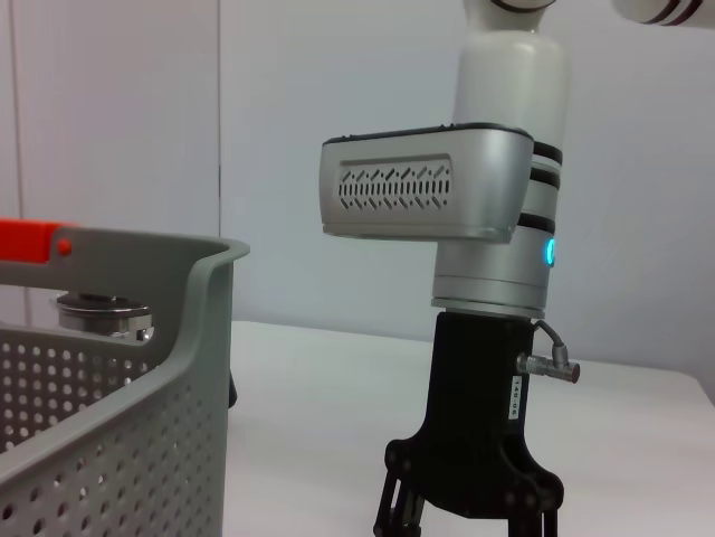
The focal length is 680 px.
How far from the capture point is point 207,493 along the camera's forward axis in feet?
1.039

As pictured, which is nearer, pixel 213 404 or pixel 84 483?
pixel 84 483

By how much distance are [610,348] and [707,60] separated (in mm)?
335

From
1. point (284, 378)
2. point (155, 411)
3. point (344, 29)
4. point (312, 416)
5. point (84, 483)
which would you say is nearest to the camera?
point (84, 483)

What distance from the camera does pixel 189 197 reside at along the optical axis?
0.869 m

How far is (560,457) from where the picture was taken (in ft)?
1.847

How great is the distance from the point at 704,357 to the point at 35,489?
0.775 metres

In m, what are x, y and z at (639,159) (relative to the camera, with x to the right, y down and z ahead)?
(0.323, -0.128, 0.769)

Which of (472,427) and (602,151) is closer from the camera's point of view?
(472,427)

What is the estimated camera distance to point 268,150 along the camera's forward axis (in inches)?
35.23

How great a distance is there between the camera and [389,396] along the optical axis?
0.678 metres

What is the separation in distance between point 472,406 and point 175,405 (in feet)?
0.459

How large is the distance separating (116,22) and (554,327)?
62.1 cm

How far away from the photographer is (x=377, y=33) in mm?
825

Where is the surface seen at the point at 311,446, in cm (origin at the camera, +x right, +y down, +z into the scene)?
(-3.3, 14.3, 56.2)

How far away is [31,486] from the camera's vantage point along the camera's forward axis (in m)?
0.195

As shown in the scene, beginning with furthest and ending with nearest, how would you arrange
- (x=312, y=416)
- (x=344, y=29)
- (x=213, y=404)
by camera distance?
(x=344, y=29) → (x=312, y=416) → (x=213, y=404)

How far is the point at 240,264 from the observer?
937mm

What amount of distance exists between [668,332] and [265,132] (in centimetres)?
55.1

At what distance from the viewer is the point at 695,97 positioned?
29.17 inches

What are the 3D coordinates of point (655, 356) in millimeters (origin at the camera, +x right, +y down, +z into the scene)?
(357, 97, 804)

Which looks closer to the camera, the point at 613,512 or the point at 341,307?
the point at 613,512

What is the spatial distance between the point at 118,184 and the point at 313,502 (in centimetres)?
51.6
